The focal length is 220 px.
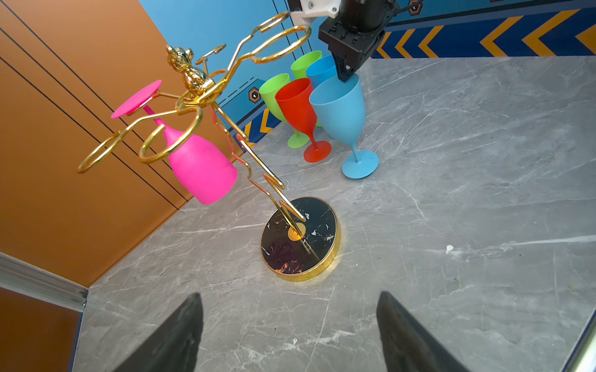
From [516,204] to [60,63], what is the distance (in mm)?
862

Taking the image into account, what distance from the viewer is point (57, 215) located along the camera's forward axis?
534 millimetres

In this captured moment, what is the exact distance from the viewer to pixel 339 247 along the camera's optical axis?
1.245 feet

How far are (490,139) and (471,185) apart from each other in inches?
4.12

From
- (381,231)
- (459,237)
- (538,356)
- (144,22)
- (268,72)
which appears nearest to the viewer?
(538,356)

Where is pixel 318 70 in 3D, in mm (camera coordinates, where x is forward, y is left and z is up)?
(515, -48, 257)

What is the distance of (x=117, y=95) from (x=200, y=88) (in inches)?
18.52

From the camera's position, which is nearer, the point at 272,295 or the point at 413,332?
the point at 413,332

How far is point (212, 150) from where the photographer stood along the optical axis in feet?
1.100

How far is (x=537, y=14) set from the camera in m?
0.482

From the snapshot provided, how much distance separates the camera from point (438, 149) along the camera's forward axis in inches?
16.67

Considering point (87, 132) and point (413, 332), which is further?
point (87, 132)

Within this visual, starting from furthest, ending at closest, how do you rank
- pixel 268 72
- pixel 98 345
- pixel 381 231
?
1. pixel 268 72
2. pixel 98 345
3. pixel 381 231

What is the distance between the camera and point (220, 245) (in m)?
0.498

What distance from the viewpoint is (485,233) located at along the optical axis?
0.310 m

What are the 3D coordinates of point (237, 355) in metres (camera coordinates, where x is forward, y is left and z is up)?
(0.336, 0.093, -0.240)

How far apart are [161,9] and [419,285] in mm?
740

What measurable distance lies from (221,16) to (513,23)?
28.09 inches

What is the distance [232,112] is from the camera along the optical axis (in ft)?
2.260

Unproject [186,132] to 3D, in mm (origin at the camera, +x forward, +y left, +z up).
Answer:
(129, 68, 30)

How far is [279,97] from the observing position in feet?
1.582

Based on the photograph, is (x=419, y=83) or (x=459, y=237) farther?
(x=419, y=83)

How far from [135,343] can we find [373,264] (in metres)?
0.470
